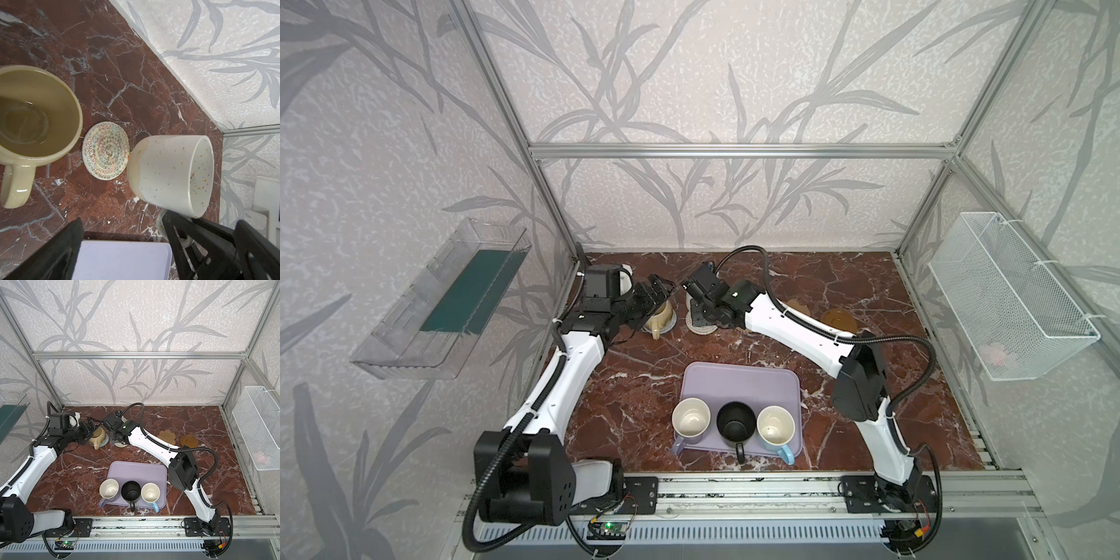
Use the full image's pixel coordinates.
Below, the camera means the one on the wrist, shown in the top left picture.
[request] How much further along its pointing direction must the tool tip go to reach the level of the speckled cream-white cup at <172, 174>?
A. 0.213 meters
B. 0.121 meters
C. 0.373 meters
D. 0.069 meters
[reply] D. 0.069 meters
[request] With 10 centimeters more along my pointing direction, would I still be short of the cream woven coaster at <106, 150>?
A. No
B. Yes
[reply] B. Yes
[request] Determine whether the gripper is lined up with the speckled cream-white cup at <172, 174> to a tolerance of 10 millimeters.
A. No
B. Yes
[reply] A. No
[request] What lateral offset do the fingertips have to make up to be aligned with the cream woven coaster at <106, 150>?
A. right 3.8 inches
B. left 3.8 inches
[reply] B. left 3.8 inches
